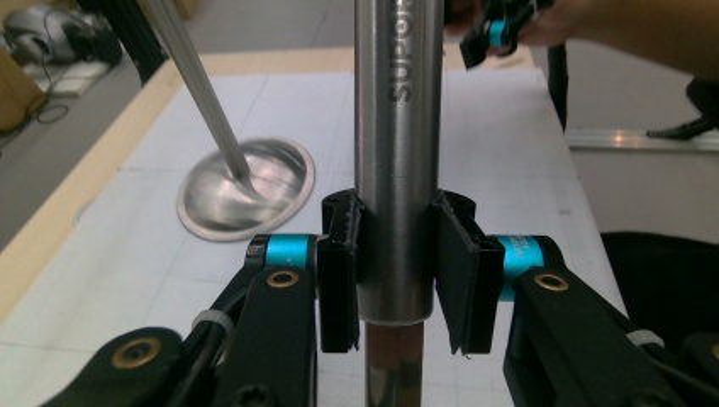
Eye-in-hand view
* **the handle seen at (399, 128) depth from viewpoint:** 0.087 m
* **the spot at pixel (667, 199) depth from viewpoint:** 1.093 m
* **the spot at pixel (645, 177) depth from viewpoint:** 1.148 m
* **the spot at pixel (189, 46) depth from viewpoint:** 0.273 m
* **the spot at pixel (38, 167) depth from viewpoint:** 1.474 m
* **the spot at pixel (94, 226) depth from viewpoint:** 0.378 m
